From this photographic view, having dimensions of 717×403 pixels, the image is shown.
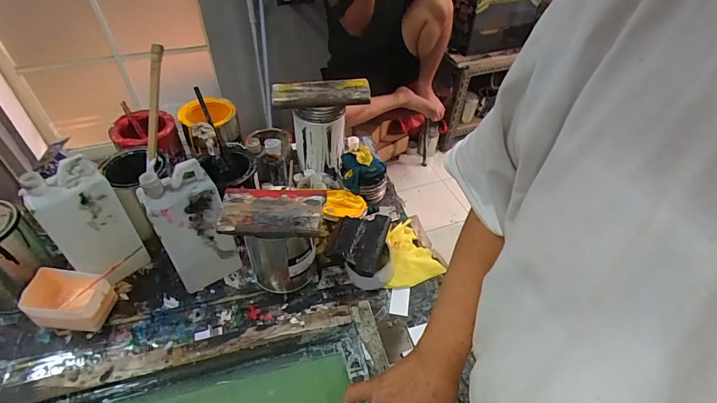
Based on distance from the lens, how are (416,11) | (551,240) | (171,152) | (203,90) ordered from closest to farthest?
(551,240) → (171,152) → (416,11) → (203,90)

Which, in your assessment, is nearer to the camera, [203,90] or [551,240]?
[551,240]

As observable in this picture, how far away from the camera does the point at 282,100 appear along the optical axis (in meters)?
0.757

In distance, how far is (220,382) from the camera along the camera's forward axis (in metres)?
0.556

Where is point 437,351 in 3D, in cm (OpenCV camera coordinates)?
(8.8, 16.8, 43.3)

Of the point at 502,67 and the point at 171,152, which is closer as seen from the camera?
the point at 171,152

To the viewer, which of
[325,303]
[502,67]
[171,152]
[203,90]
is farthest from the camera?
[203,90]

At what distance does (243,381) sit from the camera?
22.02 inches

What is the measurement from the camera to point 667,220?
178 mm

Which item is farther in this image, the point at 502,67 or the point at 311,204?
the point at 502,67

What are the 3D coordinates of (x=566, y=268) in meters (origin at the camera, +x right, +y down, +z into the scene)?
(0.123, 0.040, 0.228)

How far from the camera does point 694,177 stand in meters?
0.170

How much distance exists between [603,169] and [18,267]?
0.784 meters

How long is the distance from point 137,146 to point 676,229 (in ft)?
2.510

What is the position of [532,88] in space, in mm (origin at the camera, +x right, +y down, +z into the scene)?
(119, -77, 260)

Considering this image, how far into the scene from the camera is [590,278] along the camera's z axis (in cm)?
21.3

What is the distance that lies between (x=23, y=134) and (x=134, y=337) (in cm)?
225.3

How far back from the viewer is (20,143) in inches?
76.25

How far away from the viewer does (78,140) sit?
236.2cm

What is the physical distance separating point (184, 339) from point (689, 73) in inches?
26.09

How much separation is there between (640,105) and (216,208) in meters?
0.515

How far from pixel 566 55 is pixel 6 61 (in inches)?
105.64

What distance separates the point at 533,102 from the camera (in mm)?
260
